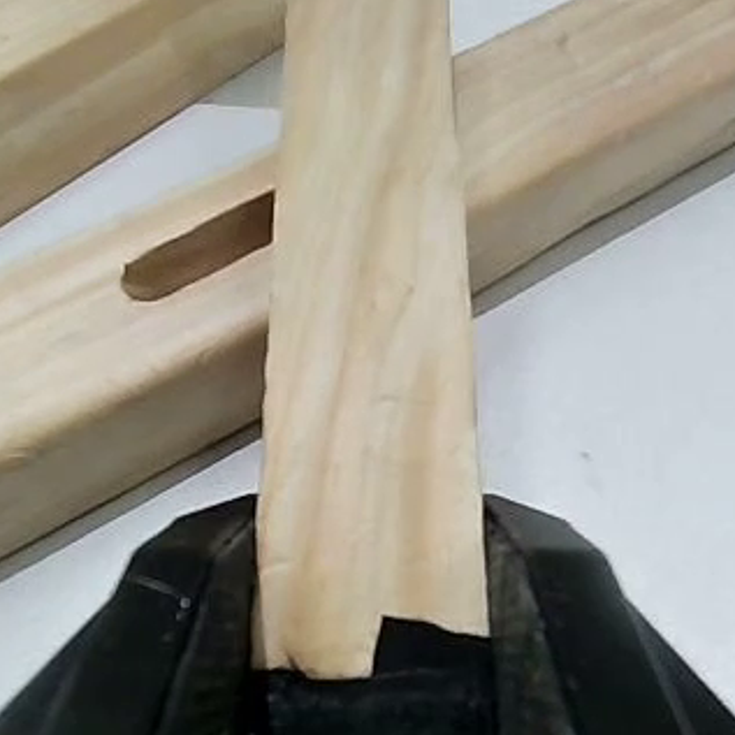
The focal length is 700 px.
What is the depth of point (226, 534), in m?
0.079
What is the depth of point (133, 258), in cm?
10.8
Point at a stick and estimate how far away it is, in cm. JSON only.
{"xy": [372, 497], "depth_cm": 8.5}
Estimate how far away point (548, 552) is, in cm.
7.6
